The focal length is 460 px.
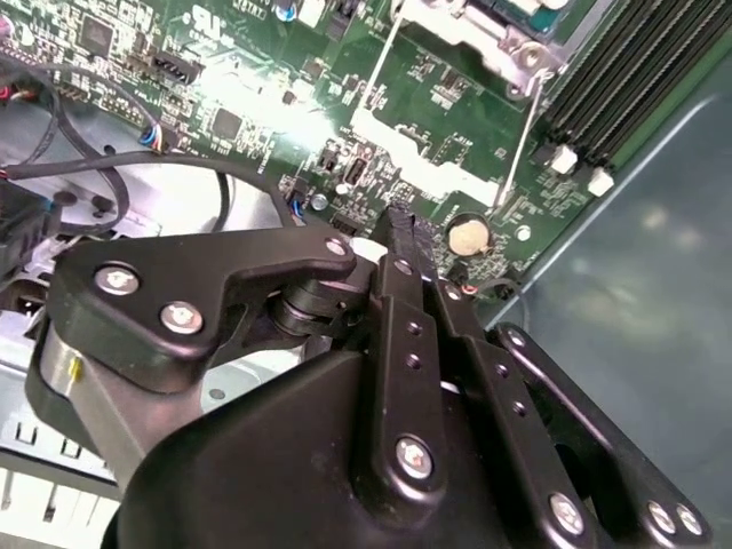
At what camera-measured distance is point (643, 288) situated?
0.553 ft

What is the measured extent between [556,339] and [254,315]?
147 millimetres

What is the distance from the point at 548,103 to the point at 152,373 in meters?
0.184

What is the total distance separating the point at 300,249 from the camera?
0.105 meters

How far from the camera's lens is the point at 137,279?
73mm

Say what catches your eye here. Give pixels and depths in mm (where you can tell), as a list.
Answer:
- cpu cover (471,44): 172 mm
- coin battery (466,237): 220 mm
- thin wire lever (522,143)

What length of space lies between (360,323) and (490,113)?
12.4 cm

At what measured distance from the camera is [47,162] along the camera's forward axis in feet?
0.675

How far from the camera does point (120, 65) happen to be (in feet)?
0.609

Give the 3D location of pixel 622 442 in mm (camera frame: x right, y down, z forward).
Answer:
(55, 36, 95)

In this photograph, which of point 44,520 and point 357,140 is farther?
point 44,520

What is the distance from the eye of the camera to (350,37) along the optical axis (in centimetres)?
17.8

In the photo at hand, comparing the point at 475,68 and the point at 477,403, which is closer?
the point at 477,403

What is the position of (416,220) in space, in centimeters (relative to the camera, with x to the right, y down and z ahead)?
(1.9, -1.8, 16.2)

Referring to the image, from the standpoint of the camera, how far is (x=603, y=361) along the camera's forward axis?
17.1cm

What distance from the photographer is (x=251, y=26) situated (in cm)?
17.6

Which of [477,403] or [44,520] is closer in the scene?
[477,403]

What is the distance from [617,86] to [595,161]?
30 mm
